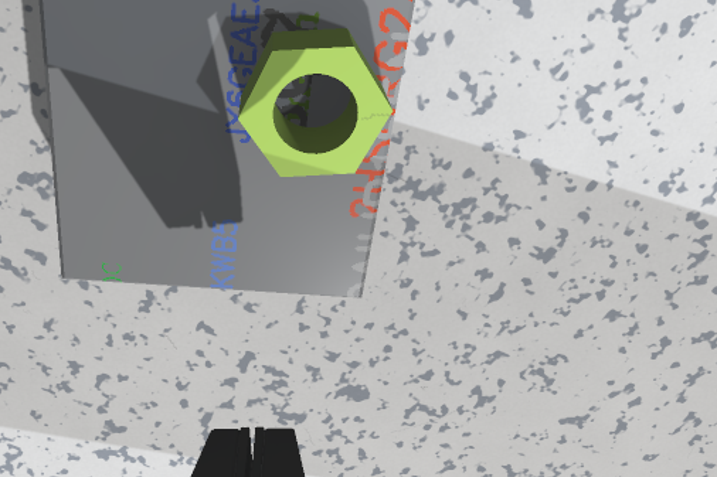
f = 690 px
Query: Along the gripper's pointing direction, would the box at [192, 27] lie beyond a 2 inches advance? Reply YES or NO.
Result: NO
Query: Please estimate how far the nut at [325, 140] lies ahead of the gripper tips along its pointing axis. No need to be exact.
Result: Roughly 2 centimeters
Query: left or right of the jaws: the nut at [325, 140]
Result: Right
